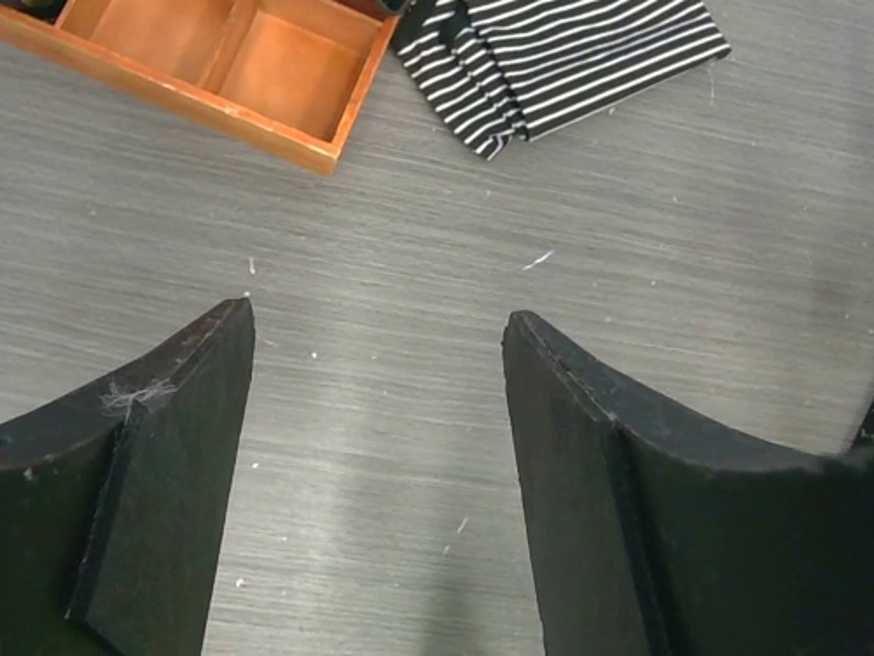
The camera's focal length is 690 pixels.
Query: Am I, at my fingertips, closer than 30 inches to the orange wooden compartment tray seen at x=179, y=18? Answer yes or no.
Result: Yes
